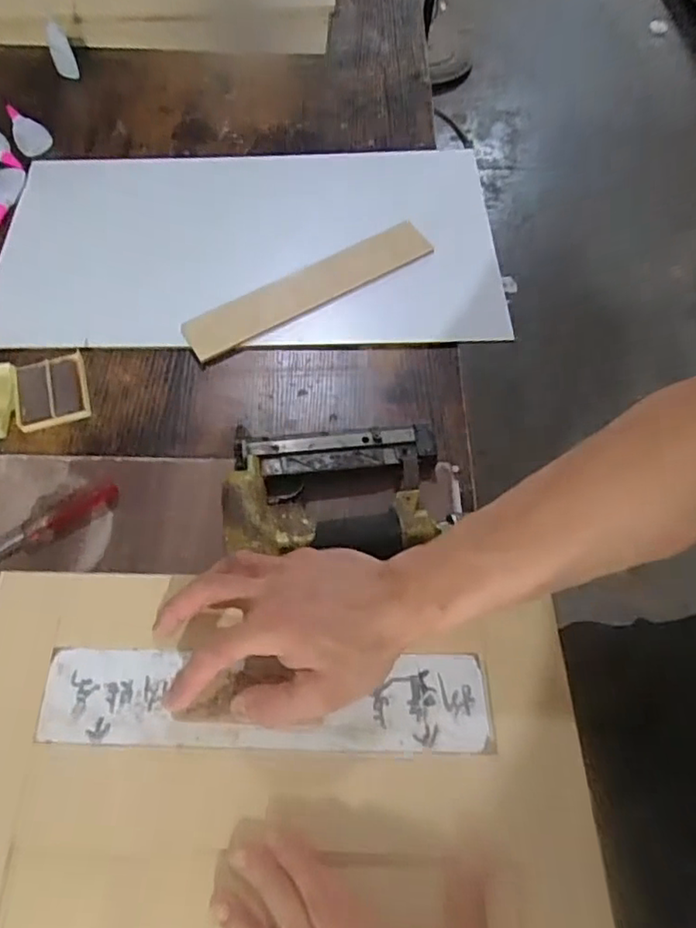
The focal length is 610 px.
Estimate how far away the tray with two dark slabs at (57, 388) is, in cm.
59.0
